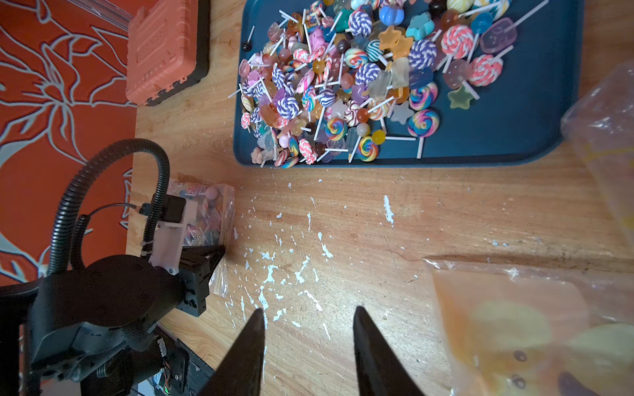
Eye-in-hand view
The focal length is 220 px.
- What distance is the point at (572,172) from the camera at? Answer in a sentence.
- It's about 16.4 centimeters away.
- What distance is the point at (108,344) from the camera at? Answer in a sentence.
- It's about 19.5 centimeters away.
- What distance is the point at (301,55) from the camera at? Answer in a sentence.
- It's about 27.3 centimeters away.
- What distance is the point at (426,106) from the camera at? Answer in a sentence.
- It's about 21.4 centimeters away.
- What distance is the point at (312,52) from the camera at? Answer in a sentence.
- It's about 26.3 centimeters away.
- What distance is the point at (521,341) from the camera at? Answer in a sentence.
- It's about 17.0 centimeters away.
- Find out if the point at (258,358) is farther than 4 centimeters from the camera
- Yes
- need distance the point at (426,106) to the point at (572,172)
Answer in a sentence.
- My estimate is 11.5 centimeters.
